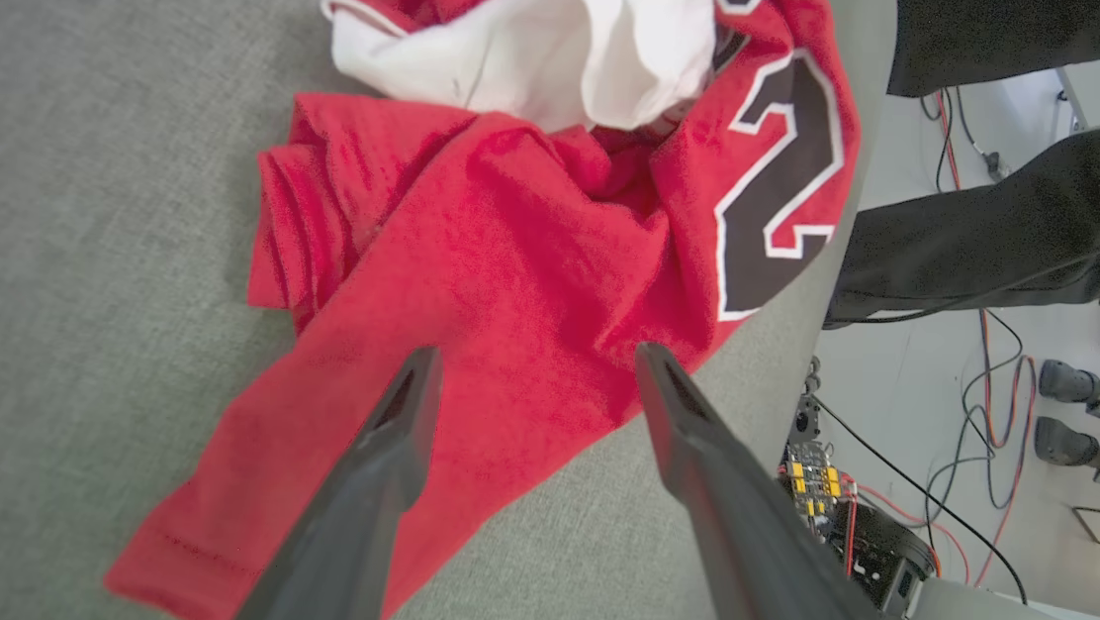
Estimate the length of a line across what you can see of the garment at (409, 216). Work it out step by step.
True size: about 13.5 cm
Endpoints: (311, 95), (592, 442)
Apparent size = sqrt((592 - 311)^2 + (442 - 95)^2) = 447 px
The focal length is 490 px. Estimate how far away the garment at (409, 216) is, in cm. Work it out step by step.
Distance = focal length * true size / apparent size = 490 * 13.5 / 447 = 14.8 cm
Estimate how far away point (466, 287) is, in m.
0.150
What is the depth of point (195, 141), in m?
0.134
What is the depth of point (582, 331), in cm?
15.9
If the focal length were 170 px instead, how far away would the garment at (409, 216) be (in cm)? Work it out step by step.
Distance = focal length * true size / apparent size = 170 * 13.5 / 447 = 5.1 cm
